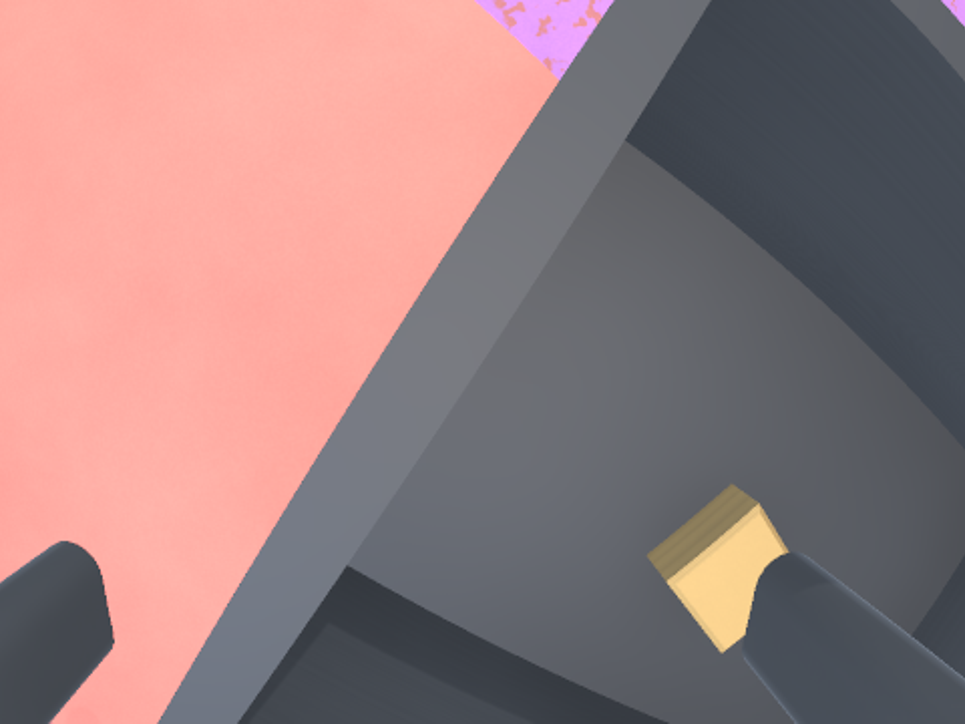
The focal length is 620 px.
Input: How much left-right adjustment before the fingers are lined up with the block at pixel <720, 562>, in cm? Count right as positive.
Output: 6.1
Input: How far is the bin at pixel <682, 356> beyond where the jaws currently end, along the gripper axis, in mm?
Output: 41
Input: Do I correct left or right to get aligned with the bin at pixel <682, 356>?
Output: right
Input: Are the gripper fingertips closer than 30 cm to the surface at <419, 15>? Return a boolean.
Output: true
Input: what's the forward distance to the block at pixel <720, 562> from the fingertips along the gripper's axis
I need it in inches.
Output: 1.0
